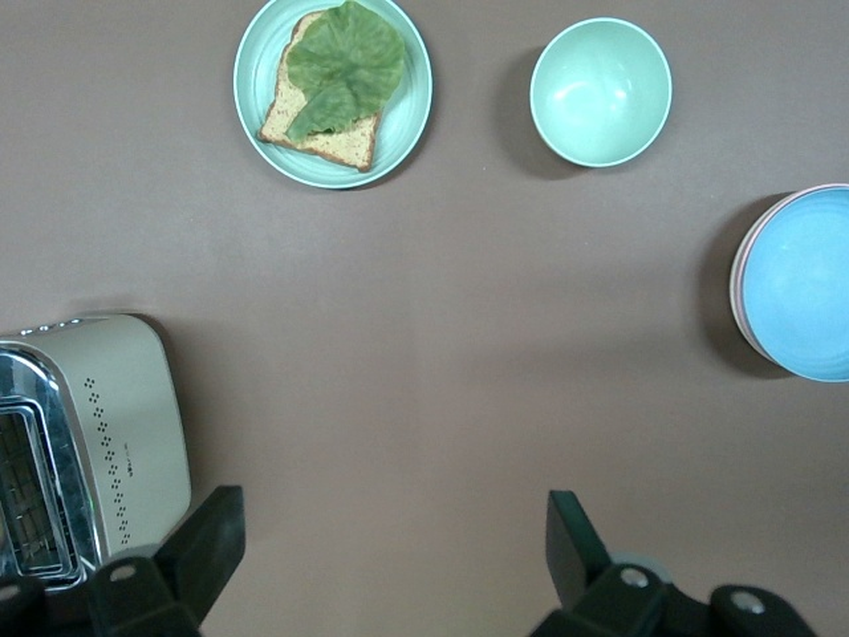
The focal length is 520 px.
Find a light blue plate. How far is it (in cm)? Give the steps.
Position in the image: (793, 272)
Opposite edges: (793, 195), (793, 372)
Span in pixels = 372 - 195 = 177 px
Real span: about 18.6 cm
Distance from the camera = focal length * real span / span in pixels = 520 * 18.6 / 177 = 54.6 cm
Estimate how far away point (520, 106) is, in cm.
53.7
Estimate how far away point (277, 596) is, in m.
0.624
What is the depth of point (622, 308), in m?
0.570
